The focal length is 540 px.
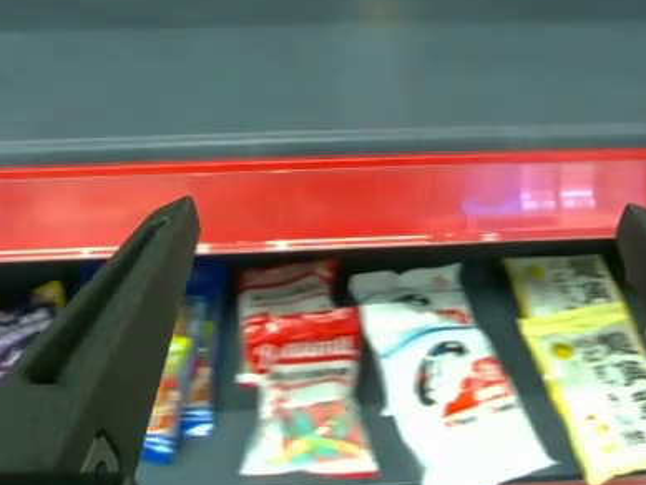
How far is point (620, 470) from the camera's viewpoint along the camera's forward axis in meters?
0.474

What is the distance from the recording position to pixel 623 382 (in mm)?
525

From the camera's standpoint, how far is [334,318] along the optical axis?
58.0cm

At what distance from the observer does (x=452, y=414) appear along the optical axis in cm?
49.9

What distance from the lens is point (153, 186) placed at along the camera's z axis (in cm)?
22.4

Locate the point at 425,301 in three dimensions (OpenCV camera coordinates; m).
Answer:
(0.117, 0.066, 0.603)

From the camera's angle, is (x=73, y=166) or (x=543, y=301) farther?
(x=543, y=301)

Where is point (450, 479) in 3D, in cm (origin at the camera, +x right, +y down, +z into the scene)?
(11.3, 20.7, 47.0)

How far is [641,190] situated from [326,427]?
0.378 metres

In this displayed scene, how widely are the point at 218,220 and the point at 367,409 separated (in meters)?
0.371

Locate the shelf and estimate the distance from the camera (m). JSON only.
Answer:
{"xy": [337, 50], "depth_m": 0.282}

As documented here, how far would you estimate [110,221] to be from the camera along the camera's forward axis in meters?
0.229

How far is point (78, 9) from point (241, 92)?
15.5 cm

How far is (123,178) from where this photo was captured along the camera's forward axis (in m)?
0.224

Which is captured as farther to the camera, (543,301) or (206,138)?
(543,301)

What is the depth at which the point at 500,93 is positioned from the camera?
0.243 m

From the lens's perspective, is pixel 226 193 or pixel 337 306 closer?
pixel 226 193

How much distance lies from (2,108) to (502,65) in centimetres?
23.2
